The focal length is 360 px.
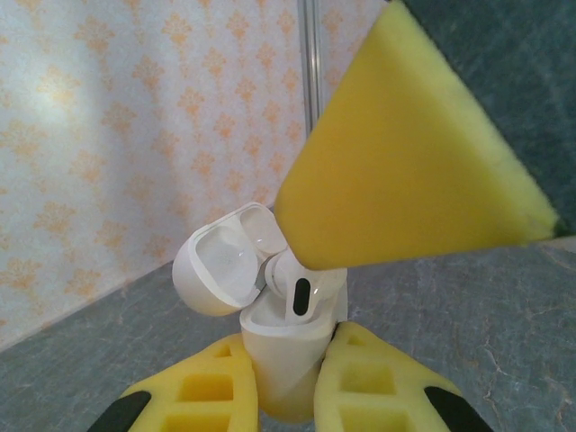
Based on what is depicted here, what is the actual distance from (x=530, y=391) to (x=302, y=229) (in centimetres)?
47.3

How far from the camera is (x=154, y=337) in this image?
0.522 metres

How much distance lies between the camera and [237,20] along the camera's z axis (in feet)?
2.302

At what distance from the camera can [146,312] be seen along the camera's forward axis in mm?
572

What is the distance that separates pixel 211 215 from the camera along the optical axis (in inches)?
30.53

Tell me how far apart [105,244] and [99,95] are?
0.815 ft

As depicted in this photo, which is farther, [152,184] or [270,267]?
[152,184]

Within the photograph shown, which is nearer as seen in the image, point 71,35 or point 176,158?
point 71,35

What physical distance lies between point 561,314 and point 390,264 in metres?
0.249

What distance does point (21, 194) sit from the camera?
508 mm

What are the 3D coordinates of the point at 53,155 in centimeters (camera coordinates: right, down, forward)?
(-34.5, -9.2, 52.6)

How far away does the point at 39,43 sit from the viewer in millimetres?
481

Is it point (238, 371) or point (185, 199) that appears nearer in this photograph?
point (238, 371)

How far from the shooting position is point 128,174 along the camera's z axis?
24.31 inches

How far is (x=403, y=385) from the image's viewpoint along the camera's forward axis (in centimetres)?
6.2

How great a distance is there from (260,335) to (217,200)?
0.723 meters

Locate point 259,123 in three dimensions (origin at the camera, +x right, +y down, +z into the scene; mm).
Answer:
(-55, -215, 816)
